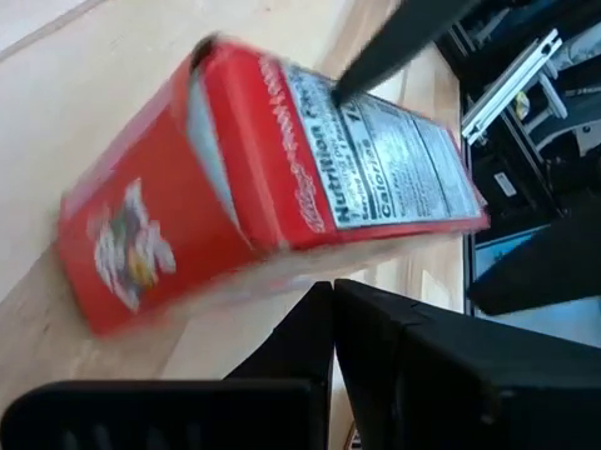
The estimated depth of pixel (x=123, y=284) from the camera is 87 mm.
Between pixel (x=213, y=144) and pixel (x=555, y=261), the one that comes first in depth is pixel (x=213, y=144).
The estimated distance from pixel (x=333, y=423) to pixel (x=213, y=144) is 133 mm.
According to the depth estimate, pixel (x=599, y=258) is 93 mm from the camera.
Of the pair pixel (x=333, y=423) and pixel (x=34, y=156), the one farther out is pixel (x=333, y=423).
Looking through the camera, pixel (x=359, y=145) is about 90 mm away.
